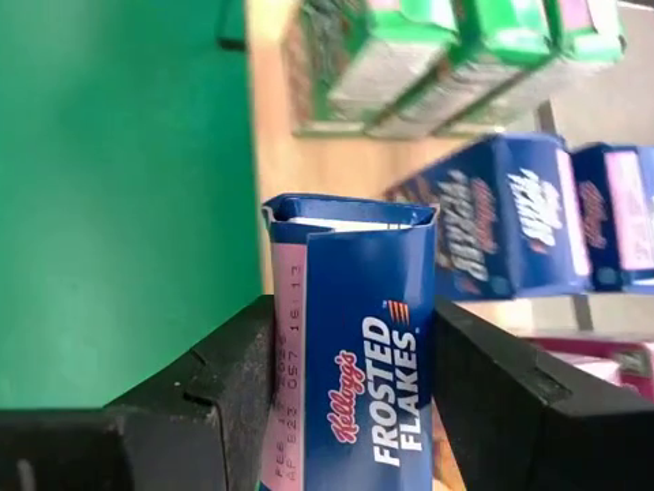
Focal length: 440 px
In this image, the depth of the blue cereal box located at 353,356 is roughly 93 mm.
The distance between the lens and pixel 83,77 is 390 mm.
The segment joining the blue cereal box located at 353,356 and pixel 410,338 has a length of 13 mm.
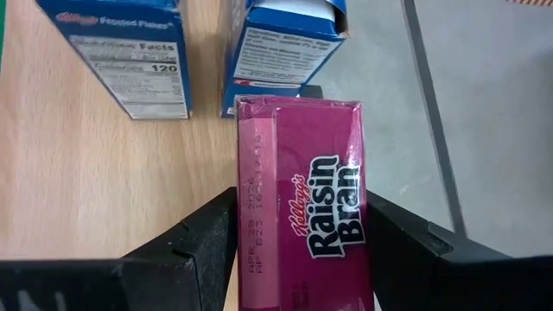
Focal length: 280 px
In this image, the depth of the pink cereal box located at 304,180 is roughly 86 mm.
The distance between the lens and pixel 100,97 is 191 mm.
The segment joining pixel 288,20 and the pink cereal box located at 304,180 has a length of 56 mm.
